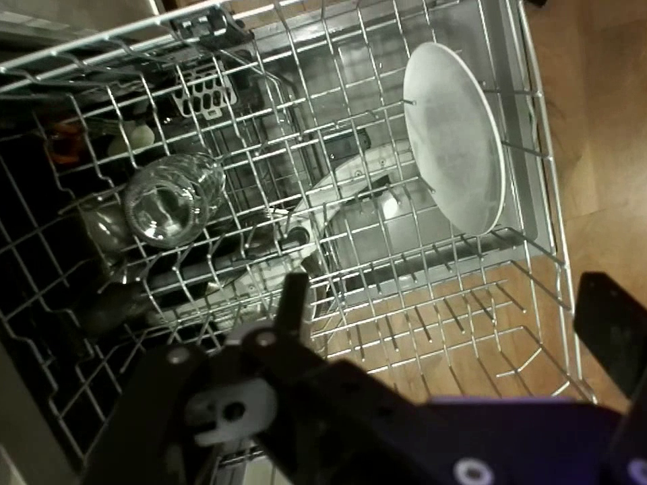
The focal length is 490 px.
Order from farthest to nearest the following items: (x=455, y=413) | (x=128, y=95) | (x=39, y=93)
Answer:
(x=128, y=95) → (x=39, y=93) → (x=455, y=413)

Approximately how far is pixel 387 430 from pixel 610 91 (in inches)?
50.19

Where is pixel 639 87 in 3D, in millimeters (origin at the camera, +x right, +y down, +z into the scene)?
(732, -359, 1103)

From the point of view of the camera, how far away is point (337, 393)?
0.089 metres

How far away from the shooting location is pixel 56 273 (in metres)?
0.576

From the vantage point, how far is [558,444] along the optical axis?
0.083 m

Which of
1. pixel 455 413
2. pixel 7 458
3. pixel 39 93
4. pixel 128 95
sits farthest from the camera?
pixel 128 95

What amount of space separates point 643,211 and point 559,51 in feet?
1.506

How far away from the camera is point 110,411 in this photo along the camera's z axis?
0.597 metres

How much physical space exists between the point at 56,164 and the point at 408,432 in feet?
2.092

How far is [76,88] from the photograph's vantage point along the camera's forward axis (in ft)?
1.746

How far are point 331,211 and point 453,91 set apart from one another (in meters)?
0.223

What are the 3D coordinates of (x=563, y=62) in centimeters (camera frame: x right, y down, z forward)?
(54.2, -40.7, 108.6)

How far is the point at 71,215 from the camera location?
61.4cm

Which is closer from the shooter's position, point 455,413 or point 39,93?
point 455,413

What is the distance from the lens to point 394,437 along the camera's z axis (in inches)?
3.01

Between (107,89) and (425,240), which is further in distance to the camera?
(425,240)

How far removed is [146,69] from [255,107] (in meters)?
0.128

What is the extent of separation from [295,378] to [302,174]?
1.792 feet

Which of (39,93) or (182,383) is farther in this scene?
(39,93)

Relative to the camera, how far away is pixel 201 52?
1.676ft

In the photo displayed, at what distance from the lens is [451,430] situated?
7.6cm

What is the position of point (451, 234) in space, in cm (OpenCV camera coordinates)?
(16.6, -1.0, 63.3)
